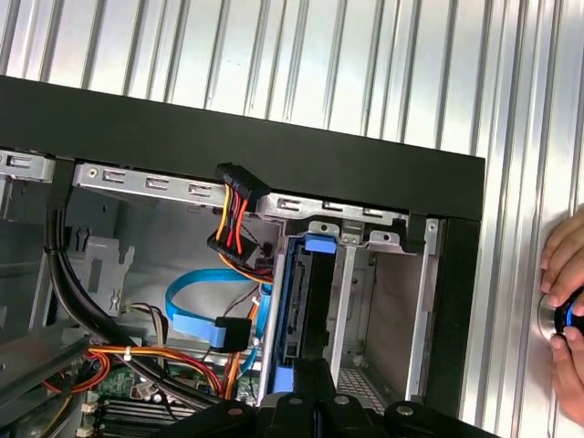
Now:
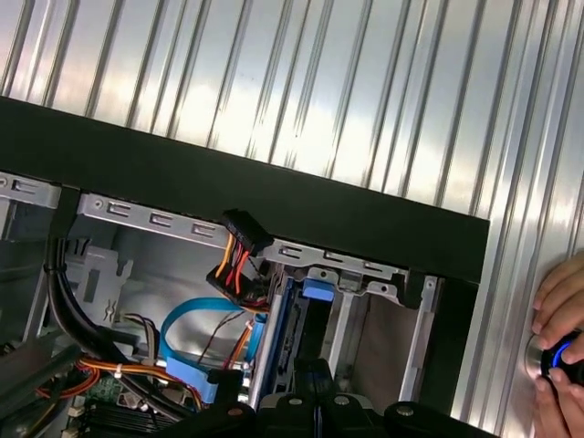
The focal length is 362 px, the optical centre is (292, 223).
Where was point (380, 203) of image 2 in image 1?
[373, 148]
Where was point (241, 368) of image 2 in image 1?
[252, 345]
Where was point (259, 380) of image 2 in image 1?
[269, 342]
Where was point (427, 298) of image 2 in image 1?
[430, 242]
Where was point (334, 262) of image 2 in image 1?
[333, 211]
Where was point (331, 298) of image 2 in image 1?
[334, 251]
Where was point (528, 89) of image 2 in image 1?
[513, 52]
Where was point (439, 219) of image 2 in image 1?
[435, 160]
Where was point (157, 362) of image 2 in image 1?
[166, 346]
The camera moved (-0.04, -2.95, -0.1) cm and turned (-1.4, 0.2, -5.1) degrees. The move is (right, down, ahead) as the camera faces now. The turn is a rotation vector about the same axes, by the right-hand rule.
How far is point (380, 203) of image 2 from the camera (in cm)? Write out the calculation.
In image 1: (373, 148)
Lens distortion: small
With the camera's turn undone = (373, 148) rotated by (1.4, -0.2, 5.1) degrees = (379, 146)
Parallax in y = 146 - 203 = -57 px
Pixels from centre = 146 - 223 = -77 px
Depth = (focal length × move down - pixels from centre × move ahead) / parallax = (362 × (-2.95) - (-77) × (-0.1)) / (-57) = (-1067.9 - 7.7) / (-57) = -1075.6 / (-57) = 18.9 cm
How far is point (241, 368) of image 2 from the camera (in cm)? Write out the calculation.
In image 1: (252, 345)
Lens distortion: small
With the camera's turn undone = (252, 345) rotated by (1.4, -0.2, 5.1) degrees = (241, 331)
Parallax in y = 331 - 368 = -37 px
Pixels from centre = 331 - 223 = 108 px
Depth = (focal length × move down - pixels from centre × move ahead) / parallax = (362 × (-2.95) - 108 × (-0.1)) / (-37) = (-1067.9 - (-10.8)) / (-37) = -1057.1 / (-37) = 28.6 cm
